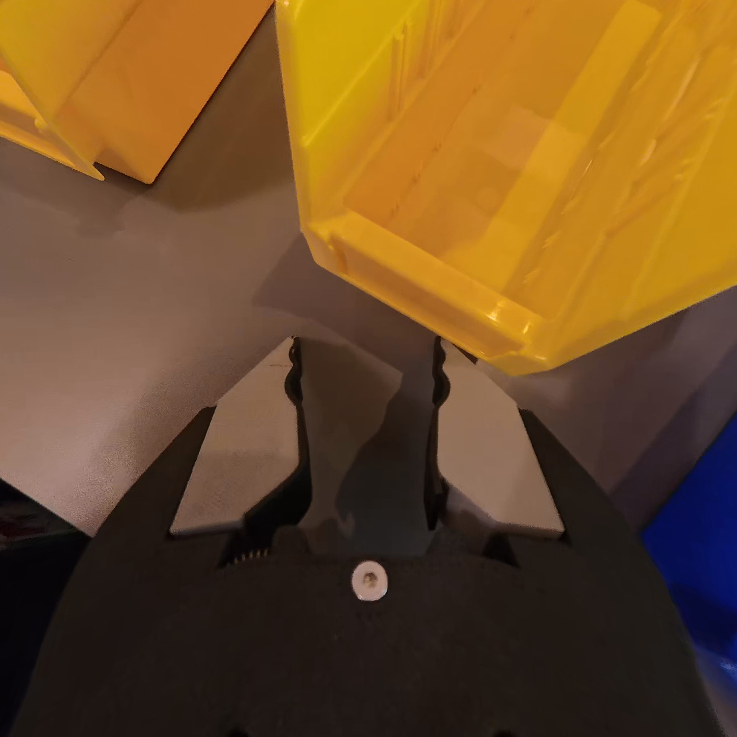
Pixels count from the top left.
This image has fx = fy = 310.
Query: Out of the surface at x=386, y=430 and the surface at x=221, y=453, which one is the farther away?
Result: surface at x=386, y=430
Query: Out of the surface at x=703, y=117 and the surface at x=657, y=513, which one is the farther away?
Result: surface at x=657, y=513
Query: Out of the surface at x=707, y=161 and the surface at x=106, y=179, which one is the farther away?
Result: surface at x=106, y=179
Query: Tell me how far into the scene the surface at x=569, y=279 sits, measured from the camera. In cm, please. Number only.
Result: 11.7
